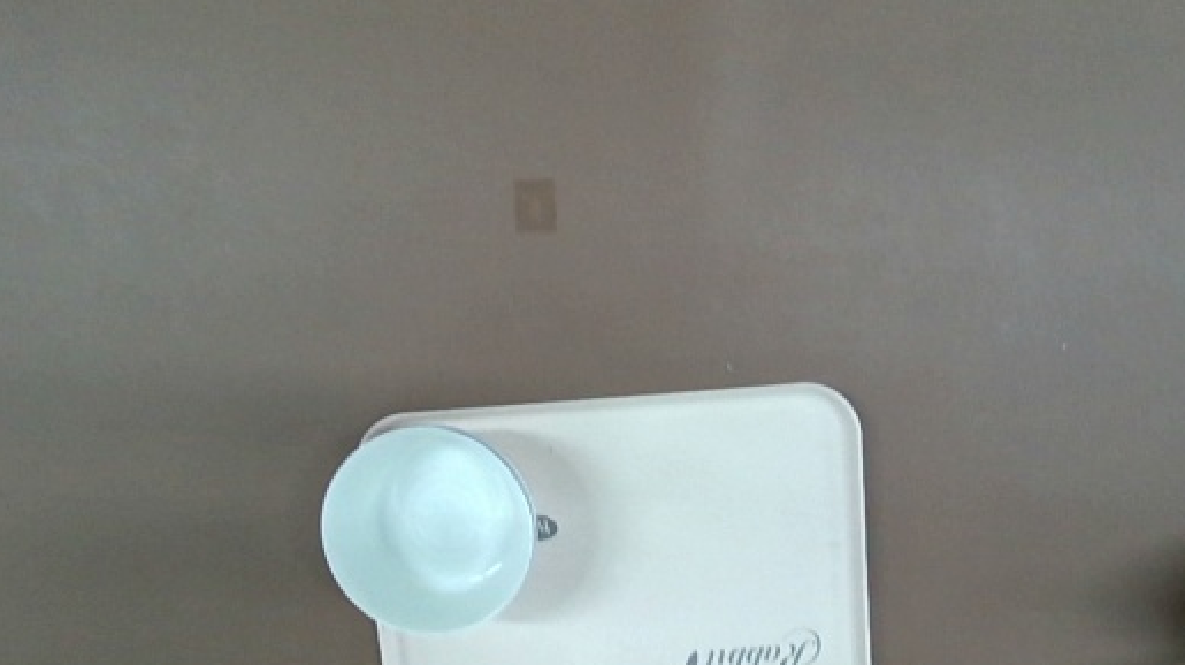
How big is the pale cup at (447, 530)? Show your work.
True size: about 11.9 cm
Opposite edges: (320, 530), (534, 530)
Apparent size = 534 - 320 = 214 px
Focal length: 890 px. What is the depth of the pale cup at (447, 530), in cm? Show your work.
Depth = focal length * true size / apparent size = 890 * 11.9 / 214 = 49.5 cm
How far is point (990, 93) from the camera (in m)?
0.513
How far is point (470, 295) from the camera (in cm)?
53.6
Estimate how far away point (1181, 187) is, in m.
0.519
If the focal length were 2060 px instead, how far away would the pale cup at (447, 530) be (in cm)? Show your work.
Depth = focal length * true size / apparent size = 2060 * 11.9 / 214 = 114.6 cm
